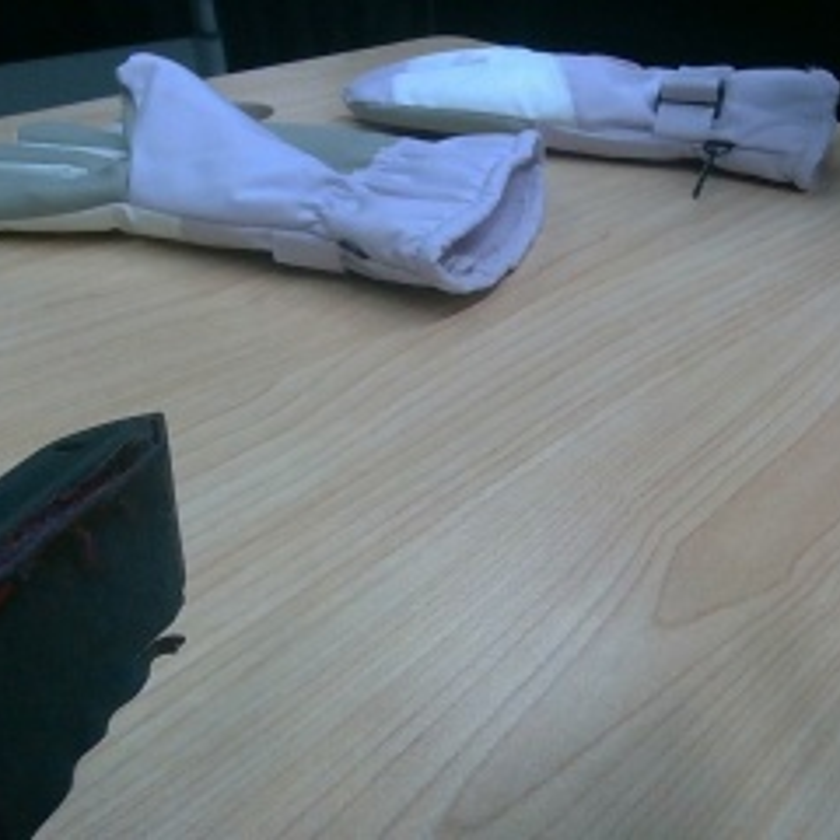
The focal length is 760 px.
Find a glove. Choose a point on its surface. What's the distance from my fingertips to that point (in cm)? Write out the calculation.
Where the fingertips would meet: pixel (544, 471), depth: about 11.4 cm
Glove: pixel (404, 211), depth: about 25.5 cm
Ahead = object depth - fingertip depth = 25.5 - 11.4 = 14.1 cm
Right of the fingertips: about -3.5 cm
Down from the fingertips: about -7.8 cm
Straight-line distance = sqrt(ahead^2 + right^2 + down^2) = sqrt(14.1^2 + (-3.5)^2 + (-7.8)^2) = 16.5 cm
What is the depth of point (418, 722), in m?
0.140
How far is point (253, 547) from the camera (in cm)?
17.4
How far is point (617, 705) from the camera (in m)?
0.143
